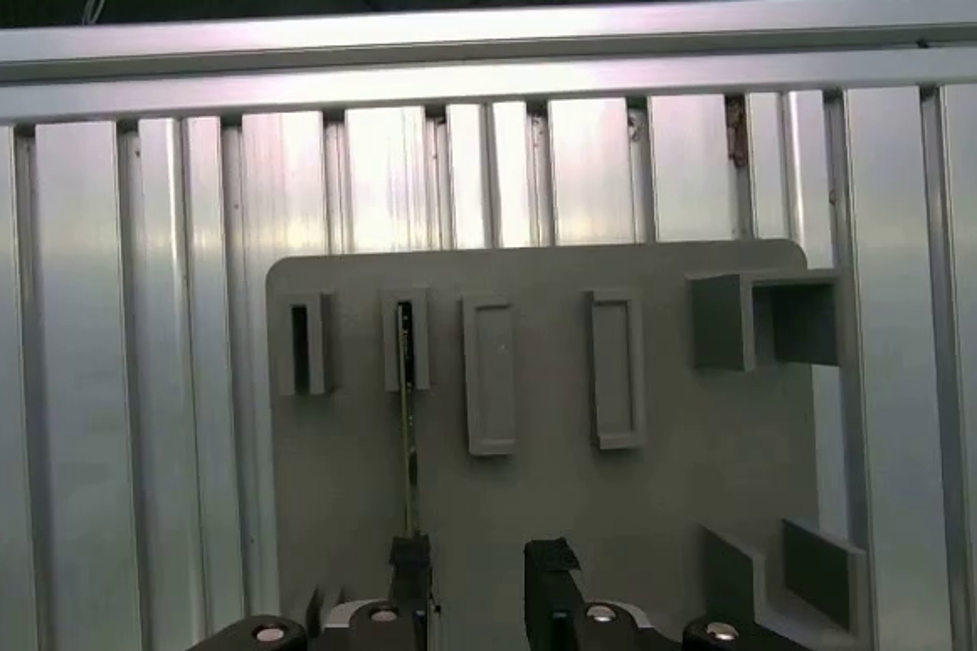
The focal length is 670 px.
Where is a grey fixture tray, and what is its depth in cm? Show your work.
Position in the image: (612, 406)
Opposite edges: (277, 485), (814, 462)
Apparent span = sqrt((814 - 277)^2 + (485 - 462)^2) = 537 px
Actual span ≈ 20.5 cm
Depth = focal length * actual span / apparent span = 670 * 20.5 / 537 = 25.6 cm
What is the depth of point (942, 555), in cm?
26.1
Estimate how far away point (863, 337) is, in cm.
26.2
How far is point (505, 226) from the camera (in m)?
0.260
